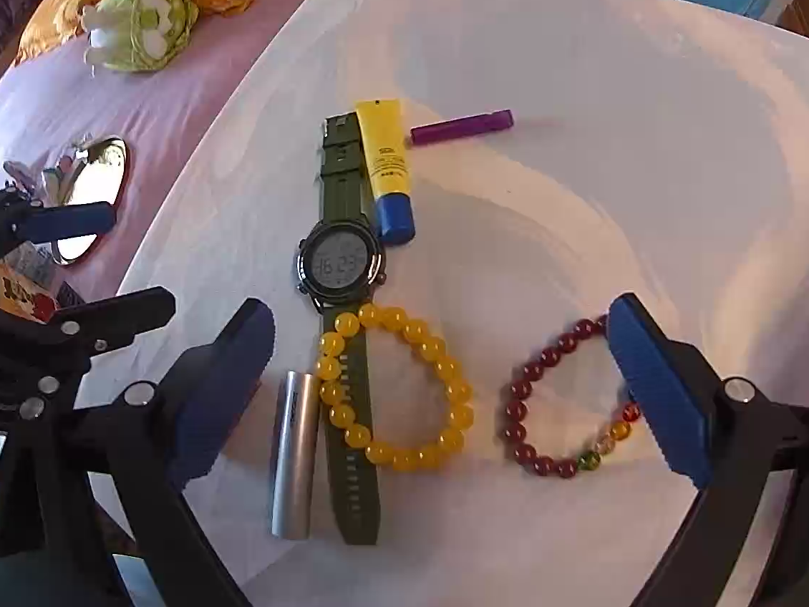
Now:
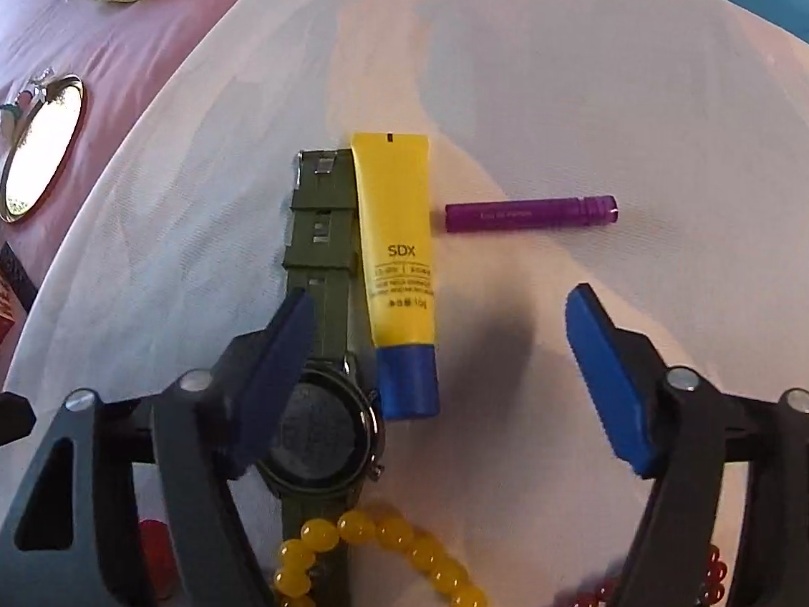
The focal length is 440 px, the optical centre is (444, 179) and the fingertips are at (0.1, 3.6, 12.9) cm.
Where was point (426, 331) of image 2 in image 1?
[403, 187]
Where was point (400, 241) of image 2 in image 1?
[385, 146]
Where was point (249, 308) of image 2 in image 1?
[300, 209]
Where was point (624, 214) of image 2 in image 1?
[523, 121]
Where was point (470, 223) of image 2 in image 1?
[427, 136]
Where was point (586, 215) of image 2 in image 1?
[495, 123]
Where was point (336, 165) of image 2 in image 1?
[347, 121]
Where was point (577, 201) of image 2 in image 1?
[488, 115]
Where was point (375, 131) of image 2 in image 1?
[368, 100]
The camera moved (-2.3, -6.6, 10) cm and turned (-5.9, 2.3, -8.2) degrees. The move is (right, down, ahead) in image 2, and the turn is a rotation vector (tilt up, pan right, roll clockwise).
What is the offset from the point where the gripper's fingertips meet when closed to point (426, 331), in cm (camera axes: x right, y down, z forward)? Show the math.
Same point in image 1: (403, 187)
Lens distortion: small
Without the rotation = (403, 187) rotated by (5.9, -2.3, 8.2) degrees = (387, 134)
Disparity in y = 134 - 331 = -197 px
Pixels from centre = 134 - 179 = -45 px
Depth = (focal length * move down - pixels from centre * move ahead) / disparity = (440 * (-6.6) - (-45) * 10) / (-197) = (-2904 - (-450)) / (-197) = -2454 / (-197) = 12.5 cm
Right of the camera ≈ -0.5 cm
Down from the camera ≈ 4.5 cm
From the fingertips = (right, down, depth) - fingertips = (-0.5, 4.5, 12.5) - (0.1, 3.6, 12.9) = (-0.6, 0.9, -0.4) cm
Between the fingers? yes
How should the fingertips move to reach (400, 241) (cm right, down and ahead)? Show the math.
Same point in image 1: (385, 146)
Lens distortion: small
Without the rotation = (385, 146) rotated by (5.9, -2.3, 8.2) degrees = (375, 90)
Disparity in y = 90 - 241 = -151 px
Pixels from centre = 90 - 179 = -89 px
Depth = (focal length * move down - pixels from centre * move ahead) / disparity = (440 * (-6.6) - (-89) * 10) / (-151) = (-2904 - (-890)) / (-151) = -2014 / (-151) = 13.3 cm
Right of the camera = (x - centre x) * depth / focal length = (400 - 444) * 13.3 / 440 = -1.3 cm
Down from the camera = (y - centre y) * depth / focal length = (241 - 179) * 13.3 / 440 = 1.9 cm
From the fingertips = (right, down, depth) - fingertips = (-1.3, 1.9, 13.3) - (0.1, 3.6, 12.9) = (-1.4, -1.7, 0.4) cm
Between the fingers? maybe
